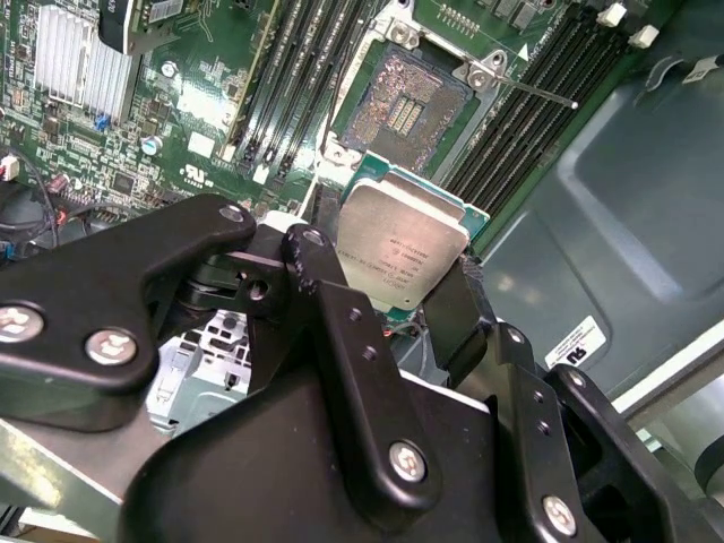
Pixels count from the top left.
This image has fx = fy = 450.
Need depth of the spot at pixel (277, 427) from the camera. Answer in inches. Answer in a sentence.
The camera sees the spot at pixel (277, 427) at a depth of 2.6 in.
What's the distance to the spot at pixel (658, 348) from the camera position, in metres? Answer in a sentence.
The spot at pixel (658, 348) has a depth from the camera of 0.155 m.
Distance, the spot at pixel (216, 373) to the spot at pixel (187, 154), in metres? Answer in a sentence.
As the crow flies, the spot at pixel (216, 373) to the spot at pixel (187, 154) is 0.127 m.
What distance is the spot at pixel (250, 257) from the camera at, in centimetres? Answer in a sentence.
The z-distance from the camera to the spot at pixel (250, 257) is 10.4 cm.
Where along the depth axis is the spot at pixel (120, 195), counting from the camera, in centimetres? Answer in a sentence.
Looking through the camera, the spot at pixel (120, 195) is about 27.5 cm away.
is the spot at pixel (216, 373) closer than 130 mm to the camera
nope
